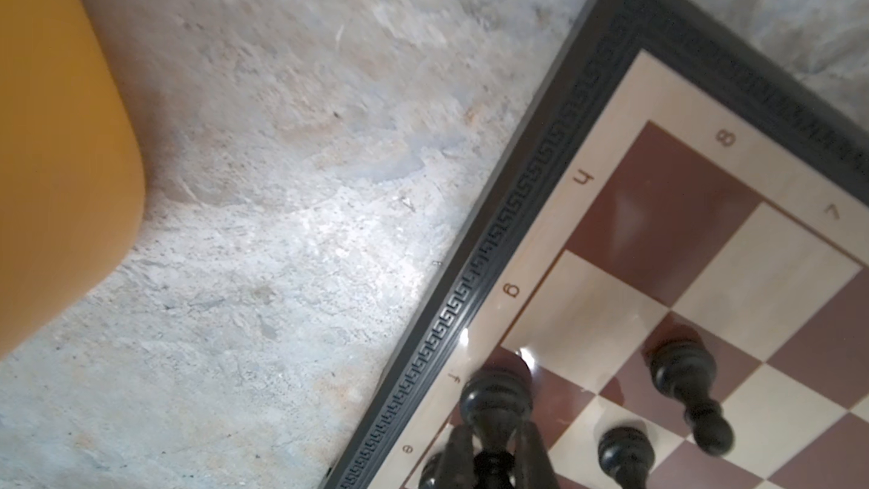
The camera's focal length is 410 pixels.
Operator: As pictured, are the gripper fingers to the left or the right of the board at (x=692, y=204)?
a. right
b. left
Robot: b.
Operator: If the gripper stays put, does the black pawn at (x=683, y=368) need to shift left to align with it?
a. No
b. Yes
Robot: b.
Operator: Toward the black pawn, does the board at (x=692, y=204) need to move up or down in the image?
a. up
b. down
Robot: b.
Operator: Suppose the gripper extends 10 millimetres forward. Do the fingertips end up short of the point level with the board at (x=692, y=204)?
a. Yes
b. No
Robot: a.
